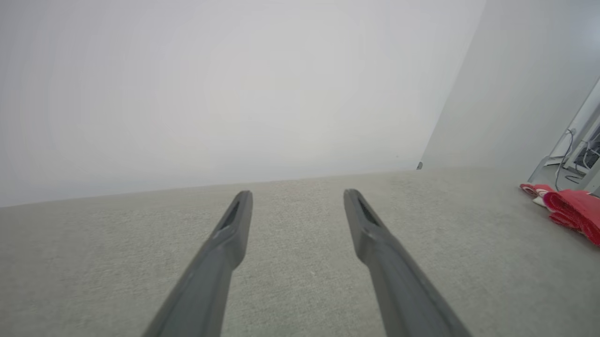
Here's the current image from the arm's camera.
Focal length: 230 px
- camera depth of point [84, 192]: 40.5 cm
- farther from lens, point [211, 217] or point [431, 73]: Point [431, 73]
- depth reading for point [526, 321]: 18.9 cm
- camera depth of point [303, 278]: 21.6 cm
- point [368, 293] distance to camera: 20.6 cm
